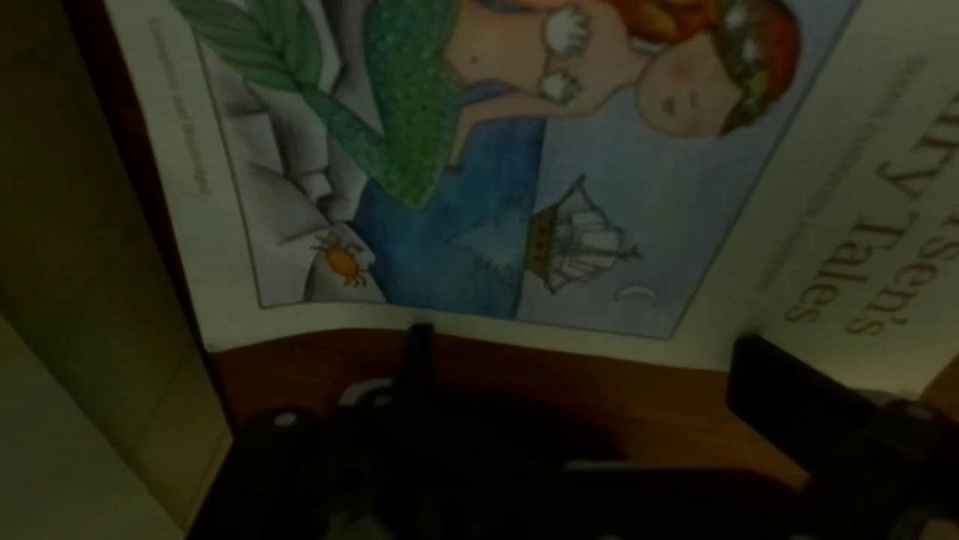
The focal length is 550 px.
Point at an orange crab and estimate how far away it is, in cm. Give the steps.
Position in the image: (341, 253)
Edge pixels: (327, 235), (366, 283)
Size in pixels = √((366 - 327)² + (283 - 235)²) = 62 px
True size ≈ 1.8 cm
Depth = focal length · true size / size in pixels = 550 · 1.8 / 62 = 16.0 cm
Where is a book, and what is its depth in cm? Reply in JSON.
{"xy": [620, 178], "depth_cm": 12.8}
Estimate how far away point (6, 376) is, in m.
0.163
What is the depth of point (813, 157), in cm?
12.0
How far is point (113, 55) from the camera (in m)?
0.137
